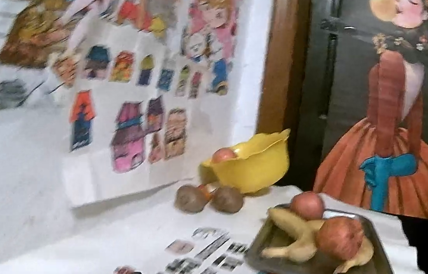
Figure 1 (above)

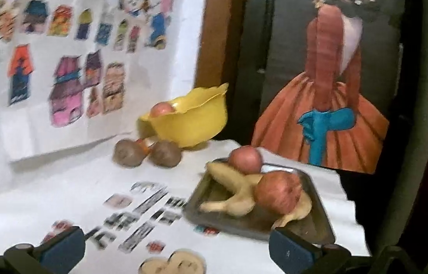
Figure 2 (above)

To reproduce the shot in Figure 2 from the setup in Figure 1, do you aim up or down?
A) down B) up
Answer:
A) down
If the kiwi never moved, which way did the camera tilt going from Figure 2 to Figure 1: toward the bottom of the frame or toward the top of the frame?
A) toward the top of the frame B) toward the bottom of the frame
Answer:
A) toward the top of the frame
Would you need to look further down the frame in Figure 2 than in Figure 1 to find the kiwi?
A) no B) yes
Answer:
A) no
